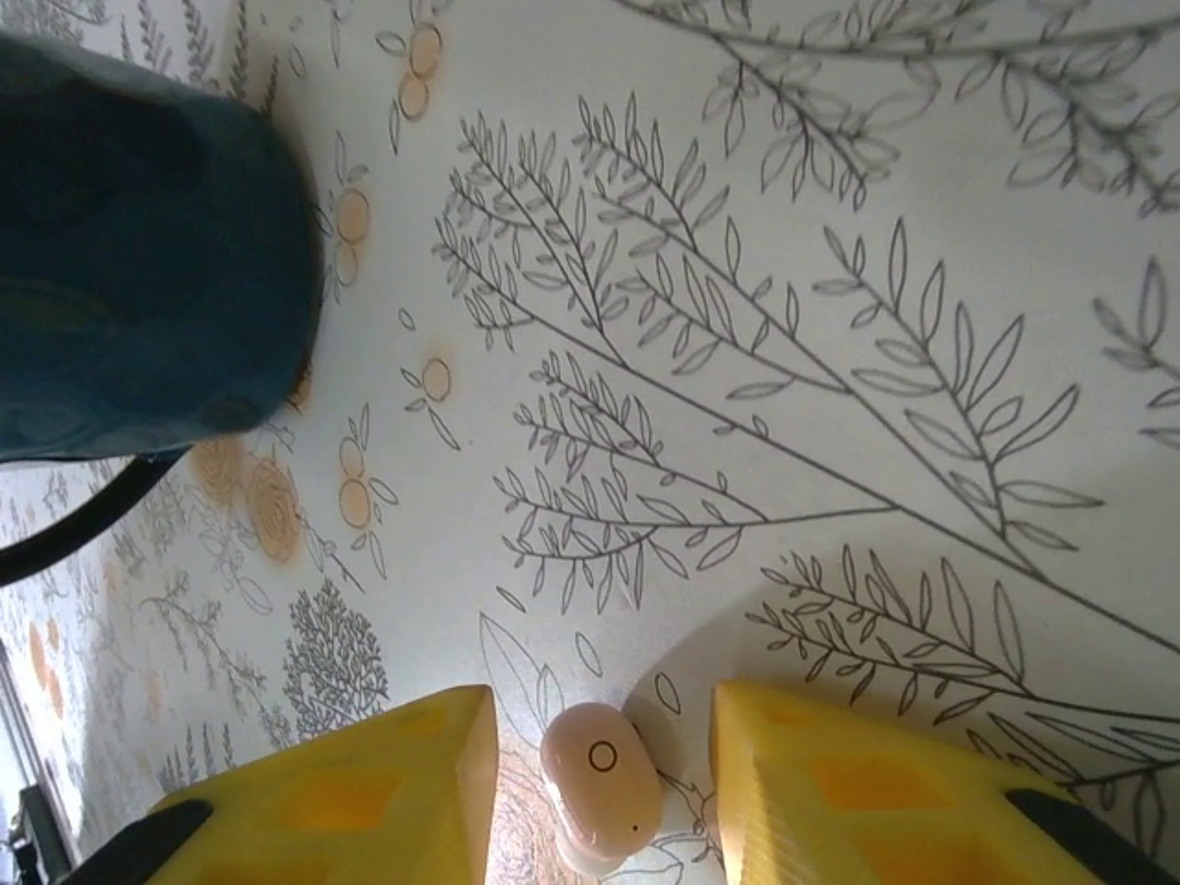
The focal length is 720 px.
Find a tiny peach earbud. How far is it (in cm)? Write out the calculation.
Location: (600, 775)
Endpoints: (552, 798), (658, 774)
Size in pixels = √((658 − 552)² + (798 − 774)²) = 109 px
Actual size ≈ 1.6 cm
Distance from the camera = focal length × actual size / size in pixels = 720 × 1.6 / 109 = 10.6 cm
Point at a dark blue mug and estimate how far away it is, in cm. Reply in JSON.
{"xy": [161, 262], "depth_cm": 13.4}
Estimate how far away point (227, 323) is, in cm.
14.6
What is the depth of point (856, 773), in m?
0.072
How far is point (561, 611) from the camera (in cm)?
11.9
